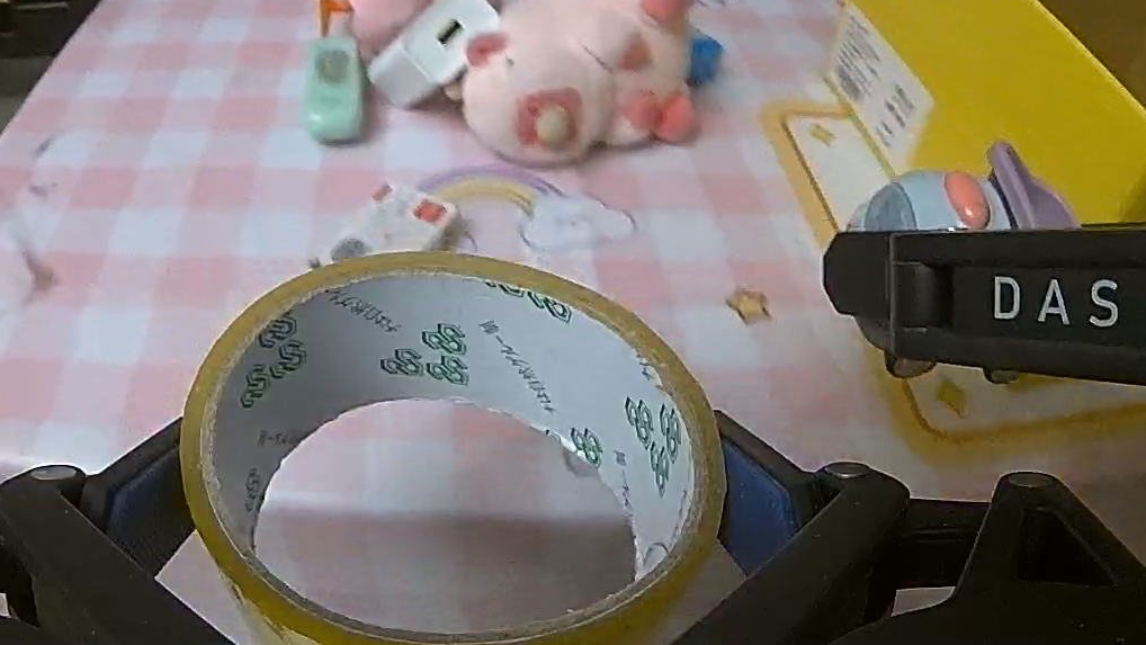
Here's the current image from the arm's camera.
- If the items were numbered upward starting from the bottom of the picture, which of the white charger or the yellow tape roll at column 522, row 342 gets the smaller number?
- The yellow tape roll.
- Scanning the photo from top to bottom, which of the yellow tape roll or the white charger would you reach first?
- The white charger.
